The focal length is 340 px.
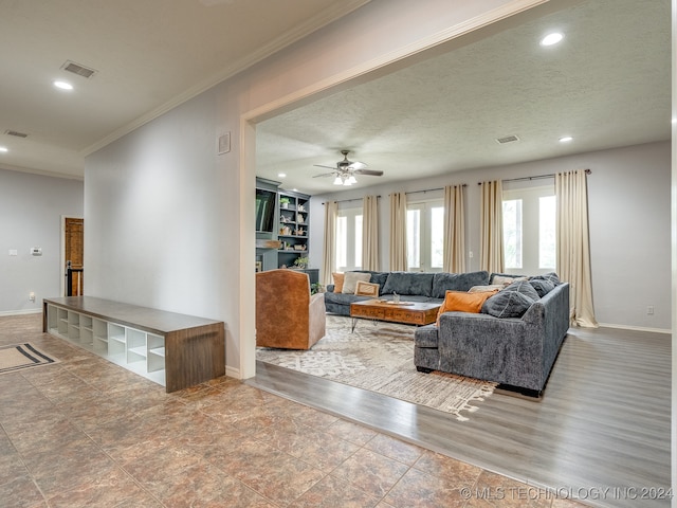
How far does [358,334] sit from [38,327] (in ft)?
17.0

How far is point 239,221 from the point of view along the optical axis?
3.11 meters

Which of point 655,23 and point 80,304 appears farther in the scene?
point 80,304

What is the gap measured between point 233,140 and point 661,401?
4227 mm

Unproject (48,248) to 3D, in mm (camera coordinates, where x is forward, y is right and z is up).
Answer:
(7059, -6072, 122)

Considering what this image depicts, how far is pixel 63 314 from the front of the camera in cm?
479

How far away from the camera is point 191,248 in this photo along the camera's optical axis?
3.61 m

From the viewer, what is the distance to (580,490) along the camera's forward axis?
5.33 ft

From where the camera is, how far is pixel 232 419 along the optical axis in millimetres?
2354

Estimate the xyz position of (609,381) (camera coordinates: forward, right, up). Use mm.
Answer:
(3125, 2512, -1180)

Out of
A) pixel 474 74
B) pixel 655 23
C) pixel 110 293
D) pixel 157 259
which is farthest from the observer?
pixel 110 293

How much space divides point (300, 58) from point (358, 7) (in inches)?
23.1

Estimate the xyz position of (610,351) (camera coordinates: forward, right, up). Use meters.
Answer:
(4.11, 3.32, -1.19)

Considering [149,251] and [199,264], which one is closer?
[199,264]

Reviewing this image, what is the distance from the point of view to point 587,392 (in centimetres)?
287

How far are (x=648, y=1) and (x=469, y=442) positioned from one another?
126 inches

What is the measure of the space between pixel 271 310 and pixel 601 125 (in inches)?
198

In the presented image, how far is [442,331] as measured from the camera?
10.6ft

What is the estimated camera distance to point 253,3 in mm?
2369

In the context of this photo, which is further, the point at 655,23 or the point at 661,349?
the point at 661,349

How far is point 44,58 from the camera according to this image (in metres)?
3.02

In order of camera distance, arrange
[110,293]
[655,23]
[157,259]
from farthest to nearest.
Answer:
[110,293] > [157,259] > [655,23]

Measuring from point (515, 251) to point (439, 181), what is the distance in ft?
6.98
